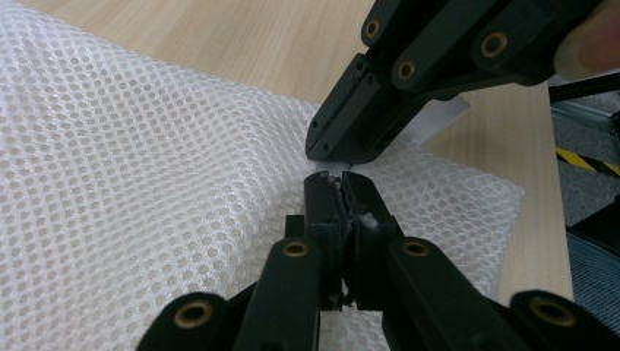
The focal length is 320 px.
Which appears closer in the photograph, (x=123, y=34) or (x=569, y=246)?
(x=123, y=34)

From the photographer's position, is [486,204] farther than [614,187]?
No

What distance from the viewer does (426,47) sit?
7.8cm

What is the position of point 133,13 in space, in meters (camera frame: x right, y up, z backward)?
(-0.086, 0.078, -0.153)

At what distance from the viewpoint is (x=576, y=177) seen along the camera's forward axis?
1020 mm

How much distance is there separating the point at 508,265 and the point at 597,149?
1.344m

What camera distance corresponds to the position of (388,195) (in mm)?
118

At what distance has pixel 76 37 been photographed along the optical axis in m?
0.129

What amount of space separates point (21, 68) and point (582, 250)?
0.976ft

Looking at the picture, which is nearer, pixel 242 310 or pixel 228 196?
pixel 242 310

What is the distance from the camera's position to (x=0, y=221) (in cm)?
10.0

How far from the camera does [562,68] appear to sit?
6.5 cm

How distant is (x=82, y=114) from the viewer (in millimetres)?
119

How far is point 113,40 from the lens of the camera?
0.469ft

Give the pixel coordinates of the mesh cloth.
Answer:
[146,182]

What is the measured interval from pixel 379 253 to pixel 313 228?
1.6cm

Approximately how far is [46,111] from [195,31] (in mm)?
73

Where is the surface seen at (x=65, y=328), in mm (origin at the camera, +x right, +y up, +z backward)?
(-69, -43, -89)
